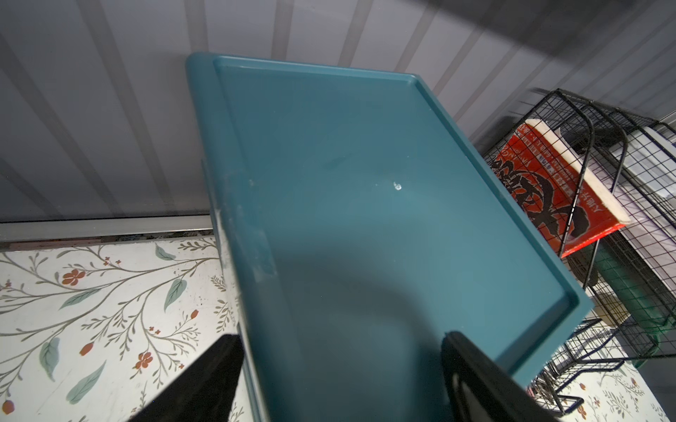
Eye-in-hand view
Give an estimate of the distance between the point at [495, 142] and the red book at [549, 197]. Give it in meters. 0.117m or so.
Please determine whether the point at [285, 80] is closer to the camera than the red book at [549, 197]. yes
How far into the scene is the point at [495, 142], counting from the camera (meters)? Around 0.364m.
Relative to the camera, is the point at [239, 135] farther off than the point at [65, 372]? no
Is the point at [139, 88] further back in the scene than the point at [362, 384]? yes
